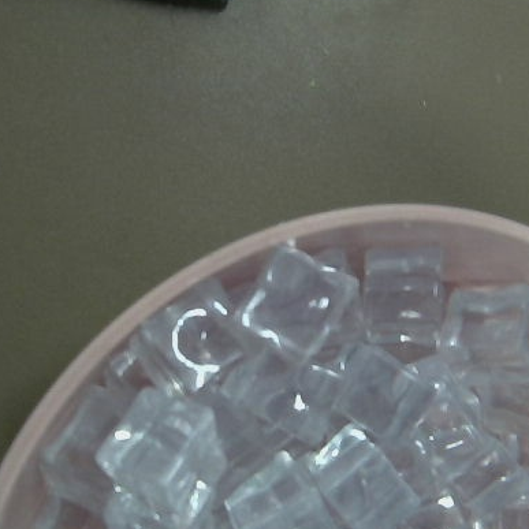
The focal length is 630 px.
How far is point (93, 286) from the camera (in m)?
0.22
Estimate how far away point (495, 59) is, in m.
0.25
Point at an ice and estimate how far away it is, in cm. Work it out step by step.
Position in the image: (298, 301)
Edges: (270, 341), (322, 264)
Size in pixels = √((322 − 270)² + (341 − 264)²) = 93 px
Real size ≈ 2.9 cm
Distance = focal length × real size / size in pixels = 630 × 2.9 / 93 = 19.6 cm
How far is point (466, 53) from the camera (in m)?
0.25
